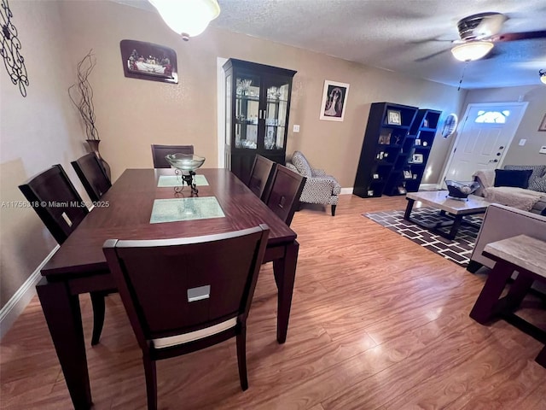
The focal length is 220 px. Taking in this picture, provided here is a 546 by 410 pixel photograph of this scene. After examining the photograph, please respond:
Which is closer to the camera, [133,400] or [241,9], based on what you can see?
[133,400]

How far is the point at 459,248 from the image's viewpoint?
2609mm

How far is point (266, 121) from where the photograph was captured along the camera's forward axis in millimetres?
3139

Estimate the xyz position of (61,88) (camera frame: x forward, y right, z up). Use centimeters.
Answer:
(221, -212, 117)

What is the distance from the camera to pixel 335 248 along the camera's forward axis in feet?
8.04

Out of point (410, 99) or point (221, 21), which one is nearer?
point (221, 21)

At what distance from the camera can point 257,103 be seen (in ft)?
9.98

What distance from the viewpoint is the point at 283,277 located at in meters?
1.12

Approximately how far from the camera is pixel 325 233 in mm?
2768

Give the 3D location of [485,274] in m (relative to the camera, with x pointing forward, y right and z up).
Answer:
(2.16, 2.08, -0.68)

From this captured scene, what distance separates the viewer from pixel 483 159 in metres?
5.01

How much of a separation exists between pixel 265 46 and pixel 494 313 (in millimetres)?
3761

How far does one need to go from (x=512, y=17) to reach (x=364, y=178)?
104 inches

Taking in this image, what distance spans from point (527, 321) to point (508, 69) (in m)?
3.98

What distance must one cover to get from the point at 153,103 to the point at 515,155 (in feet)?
22.1

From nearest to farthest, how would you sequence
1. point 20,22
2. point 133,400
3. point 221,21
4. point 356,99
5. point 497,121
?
point 133,400 → point 20,22 → point 221,21 → point 356,99 → point 497,121

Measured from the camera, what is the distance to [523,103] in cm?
438

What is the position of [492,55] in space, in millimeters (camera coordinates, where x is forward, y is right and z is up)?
(2922, 2921, 1979)

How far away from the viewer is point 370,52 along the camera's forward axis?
10.5 feet

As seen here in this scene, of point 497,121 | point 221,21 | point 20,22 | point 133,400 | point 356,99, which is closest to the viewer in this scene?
point 133,400

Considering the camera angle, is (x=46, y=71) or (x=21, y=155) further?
(x=46, y=71)

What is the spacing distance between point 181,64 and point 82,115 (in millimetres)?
1295

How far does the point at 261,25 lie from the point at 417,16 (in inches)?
64.1
